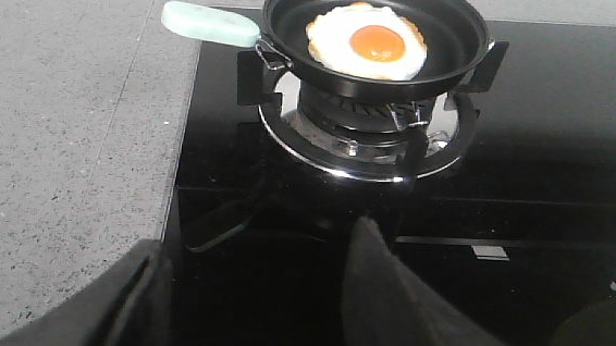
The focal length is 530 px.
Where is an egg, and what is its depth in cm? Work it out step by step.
Position in the image: (360, 39)
Endpoints: (306, 28), (425, 52)
Size in the image = sqrt((425 - 306)^2 + (52 - 28)^2) = 121 px
True size: about 9.1 cm
Depth = focal length * true size / size in the image = 530 * 9.1 / 121 = 39.9 cm
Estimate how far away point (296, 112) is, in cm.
43.3
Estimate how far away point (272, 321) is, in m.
0.310
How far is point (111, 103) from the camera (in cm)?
45.8
